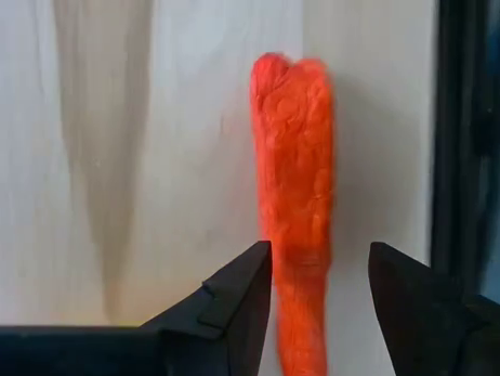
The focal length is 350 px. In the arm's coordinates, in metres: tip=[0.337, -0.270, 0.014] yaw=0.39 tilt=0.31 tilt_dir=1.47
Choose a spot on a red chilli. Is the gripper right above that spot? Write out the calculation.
Red chilli: at (294, 206)
Where the gripper would land: (320, 252)
Error right in the picture: about -0.008 m
Error up in the picture: about 0.016 m
Picture right, in the arm's axes = (cos(yaw), sin(yaw)) = (cos(0.39), sin(0.39)) = (0.925, 0.380)
Picture up, in the arm's axes = (-sin(yaw), cos(yaw)) = (-0.380, 0.925)
Move = error right * picture right + error up * picture up = -0.008 * (0.925, 0.380) + 0.016 * (-0.380, 0.925) = (-0.013, 0.012) m
New position = tip + move = (0.337, -0.270) + (-0.013, 0.012) = (0.324, -0.258) m
Distance to move = sqrt((-0.013)^2 + 0.012^2) = 0.018 m
Lined up (within 0.02 m)? 0.018 < 0.02, so yes
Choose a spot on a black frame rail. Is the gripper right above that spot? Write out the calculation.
Black frame rail: at (455, 163)
Where the gripper would land: (320, 252)
Error right in the picture: about 0.056 m
Error up in the picture: about 0.030 m
Picture right, in the arm's axes = (cos(yaw), sin(yaw)) = (cos(0.39), sin(0.39)) = (0.925, 0.380)
Picture up, in the arm's axes = (-sin(yaw), cos(yaw)) = (-0.380, 0.925)
Move = error right * picture right + error up * picture up = 0.056 * (0.925, 0.380) + 0.030 * (-0.380, 0.925) = (0.040, 0.049) m
New position = tip + move = (0.337, -0.270) + (0.040, 0.049) = (0.377, -0.221) m
Distance to move = sqrt(0.040^2 + 0.049^2) = 0.063 m
Lined up (within 0.02 m)? 0.063 >= 0.02, so no
